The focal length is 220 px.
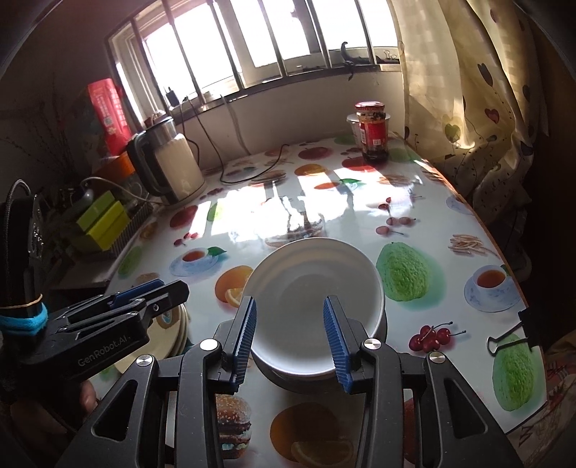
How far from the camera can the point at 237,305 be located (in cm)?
27.8

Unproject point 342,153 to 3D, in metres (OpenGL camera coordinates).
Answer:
(0.142, 0.238, -0.529)

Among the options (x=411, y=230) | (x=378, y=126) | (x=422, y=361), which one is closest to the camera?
(x=422, y=361)

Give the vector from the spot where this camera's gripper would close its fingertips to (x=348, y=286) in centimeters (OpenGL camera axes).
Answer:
(4.6, 0.5, -3.5)

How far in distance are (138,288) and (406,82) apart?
71.5 cm

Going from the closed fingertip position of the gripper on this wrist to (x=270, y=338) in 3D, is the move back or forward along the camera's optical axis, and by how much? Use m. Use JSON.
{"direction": "forward", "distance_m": 0.032}

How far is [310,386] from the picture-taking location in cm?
14.7

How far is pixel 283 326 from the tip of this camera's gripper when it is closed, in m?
0.05

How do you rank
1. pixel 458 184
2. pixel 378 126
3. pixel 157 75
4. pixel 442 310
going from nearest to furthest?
pixel 442 310, pixel 378 126, pixel 458 184, pixel 157 75

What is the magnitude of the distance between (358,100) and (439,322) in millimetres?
643

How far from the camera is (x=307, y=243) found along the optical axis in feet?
0.62

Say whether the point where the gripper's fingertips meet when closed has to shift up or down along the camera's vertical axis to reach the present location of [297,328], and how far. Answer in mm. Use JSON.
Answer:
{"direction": "down", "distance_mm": 29}

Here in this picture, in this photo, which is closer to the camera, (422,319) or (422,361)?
(422,361)

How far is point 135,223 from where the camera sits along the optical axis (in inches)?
21.86

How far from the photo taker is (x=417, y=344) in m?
0.18

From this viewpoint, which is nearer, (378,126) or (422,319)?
(422,319)

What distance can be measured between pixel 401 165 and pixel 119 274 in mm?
692

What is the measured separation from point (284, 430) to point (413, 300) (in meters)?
0.19

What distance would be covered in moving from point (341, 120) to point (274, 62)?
11.82 inches

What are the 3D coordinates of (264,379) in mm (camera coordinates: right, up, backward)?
(-25, -140, -201)

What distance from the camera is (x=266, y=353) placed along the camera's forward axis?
14.9 cm

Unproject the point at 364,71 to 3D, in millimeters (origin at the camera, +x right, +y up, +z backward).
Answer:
(231, 523, -484)

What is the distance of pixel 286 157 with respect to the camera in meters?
0.60

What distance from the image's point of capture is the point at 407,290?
22.6 cm

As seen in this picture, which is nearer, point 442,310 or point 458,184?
point 442,310

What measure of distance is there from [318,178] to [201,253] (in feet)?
0.93

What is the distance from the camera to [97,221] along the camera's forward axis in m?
0.47
